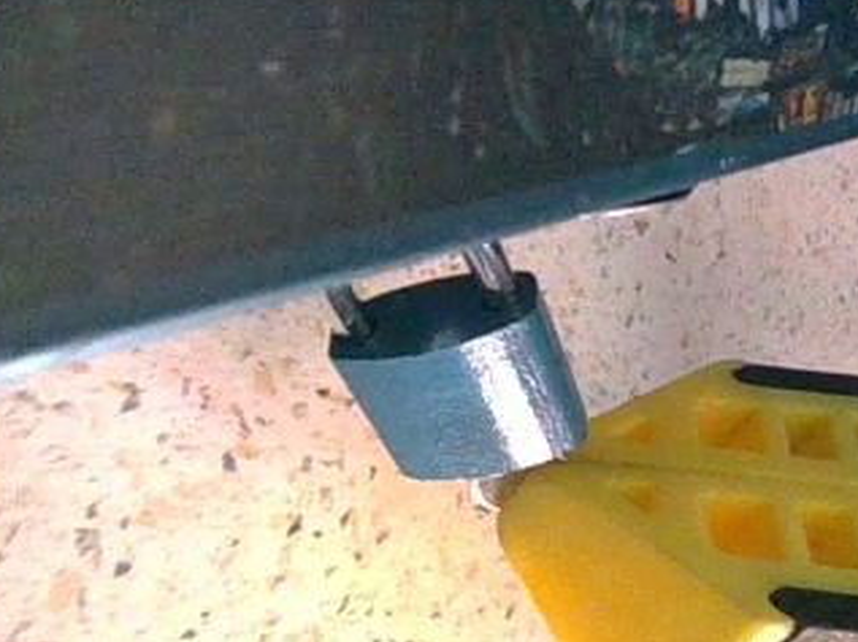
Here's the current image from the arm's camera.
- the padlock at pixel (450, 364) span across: 2 cm
